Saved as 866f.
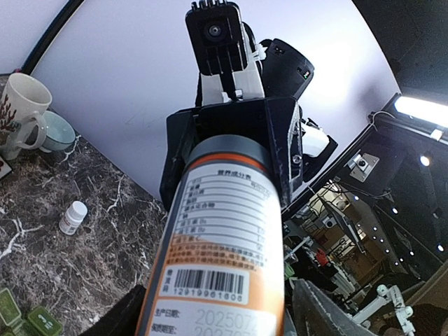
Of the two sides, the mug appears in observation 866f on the left.
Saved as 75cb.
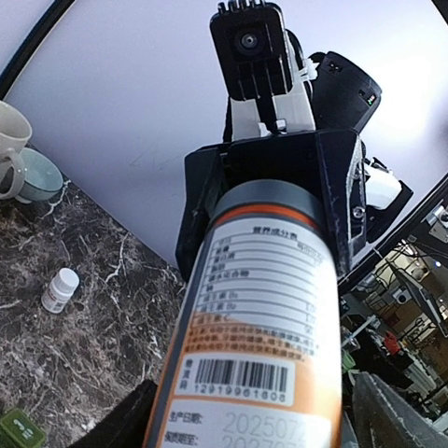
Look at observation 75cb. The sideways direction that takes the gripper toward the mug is left.
